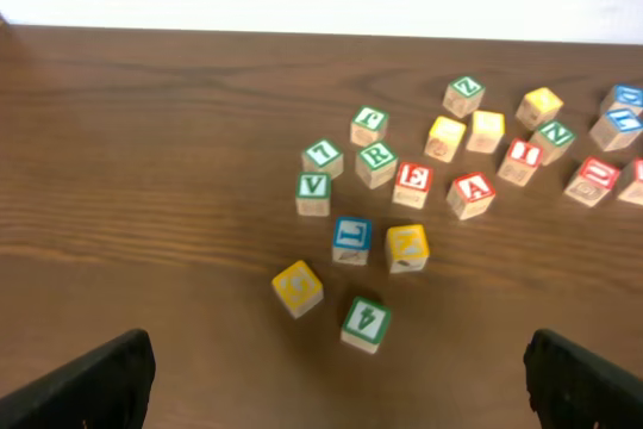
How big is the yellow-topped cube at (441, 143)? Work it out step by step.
Actual size: about 4.1 cm
Edge pixels: (436, 157), (451, 120)
Size in pixels = sqrt((451 - 436)^2 + (157 - 120)^2) = 40 px
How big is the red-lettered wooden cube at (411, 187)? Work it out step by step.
Actual size: about 4.0 cm
Edge pixels: (407, 205), (417, 165)
Size in pixels = sqrt((417 - 407)^2 + (205 - 165)^2) = 41 px
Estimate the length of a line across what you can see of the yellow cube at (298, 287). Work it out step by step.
Actual size: about 3.3 cm
Edge pixels: (281, 300), (315, 276)
Size in pixels = sqrt((315 - 281)^2 + (300 - 276)^2) = 42 px
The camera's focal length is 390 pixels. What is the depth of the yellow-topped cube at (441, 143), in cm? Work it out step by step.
Depth = focal length * actual size / size in pixels = 390 * 4.1 / 40 = 40.0 cm
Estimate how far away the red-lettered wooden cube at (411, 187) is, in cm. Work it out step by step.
Depth = focal length * actual size / size in pixels = 390 * 4.0 / 41 = 38.0 cm
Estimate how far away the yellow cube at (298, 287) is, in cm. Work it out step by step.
Depth = focal length * actual size / size in pixels = 390 * 3.3 / 42 = 30.6 cm
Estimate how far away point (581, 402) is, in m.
0.07
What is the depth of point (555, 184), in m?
0.39
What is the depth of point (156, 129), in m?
0.44
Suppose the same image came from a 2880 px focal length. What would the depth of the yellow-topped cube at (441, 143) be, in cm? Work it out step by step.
Depth = focal length * actual size / size in pixels = 2880 * 4.1 / 40 = 295.2 cm
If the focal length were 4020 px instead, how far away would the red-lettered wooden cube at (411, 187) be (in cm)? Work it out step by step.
Depth = focal length * actual size / size in pixels = 4020 * 4.0 / 41 = 392.2 cm
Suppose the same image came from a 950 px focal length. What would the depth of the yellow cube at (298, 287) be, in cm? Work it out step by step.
Depth = focal length * actual size / size in pixels = 950 * 3.3 / 42 = 74.6 cm
